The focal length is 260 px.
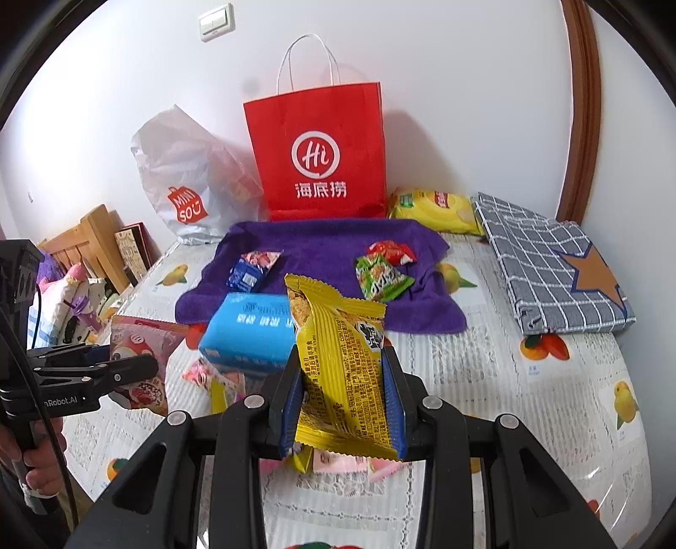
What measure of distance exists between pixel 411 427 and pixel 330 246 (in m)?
0.396

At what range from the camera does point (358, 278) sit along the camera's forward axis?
1.147 ft

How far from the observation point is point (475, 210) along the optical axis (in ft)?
1.372

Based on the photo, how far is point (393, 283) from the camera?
1.085 ft

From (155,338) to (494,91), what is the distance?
65.2cm

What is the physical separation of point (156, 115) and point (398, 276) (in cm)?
49.6

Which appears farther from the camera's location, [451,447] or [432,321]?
[432,321]

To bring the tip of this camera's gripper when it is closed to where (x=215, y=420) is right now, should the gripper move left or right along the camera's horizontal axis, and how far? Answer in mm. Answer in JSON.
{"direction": "left", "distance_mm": 43}

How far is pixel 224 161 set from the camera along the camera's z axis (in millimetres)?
424

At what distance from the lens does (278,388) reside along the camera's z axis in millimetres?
82

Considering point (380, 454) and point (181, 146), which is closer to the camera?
point (380, 454)

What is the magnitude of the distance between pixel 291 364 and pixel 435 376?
0.675ft

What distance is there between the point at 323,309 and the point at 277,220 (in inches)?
16.59

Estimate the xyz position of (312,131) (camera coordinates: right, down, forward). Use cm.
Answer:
(-4.9, -24.7, 35.8)

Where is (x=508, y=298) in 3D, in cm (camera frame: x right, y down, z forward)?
(23.9, 1.6, 32.2)

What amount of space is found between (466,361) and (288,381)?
0.238 metres

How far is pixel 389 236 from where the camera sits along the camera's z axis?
1.444ft

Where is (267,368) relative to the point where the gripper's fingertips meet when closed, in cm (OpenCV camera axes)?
(-7.6, 4.3, 10.8)

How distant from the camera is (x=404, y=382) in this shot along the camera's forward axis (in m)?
0.086

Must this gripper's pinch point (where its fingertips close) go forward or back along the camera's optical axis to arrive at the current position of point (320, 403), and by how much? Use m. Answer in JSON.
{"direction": "back", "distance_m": 0.032}

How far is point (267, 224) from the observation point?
0.467m

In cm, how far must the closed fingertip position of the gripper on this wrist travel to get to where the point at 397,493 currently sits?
14.7

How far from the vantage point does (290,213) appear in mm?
473

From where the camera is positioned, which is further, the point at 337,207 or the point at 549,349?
the point at 337,207

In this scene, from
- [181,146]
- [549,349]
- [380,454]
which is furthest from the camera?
[181,146]

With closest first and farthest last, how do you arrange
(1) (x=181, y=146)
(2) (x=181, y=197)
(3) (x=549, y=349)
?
(3) (x=549, y=349) < (1) (x=181, y=146) < (2) (x=181, y=197)

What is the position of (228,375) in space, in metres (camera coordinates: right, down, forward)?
(-0.116, 0.088, 0.233)
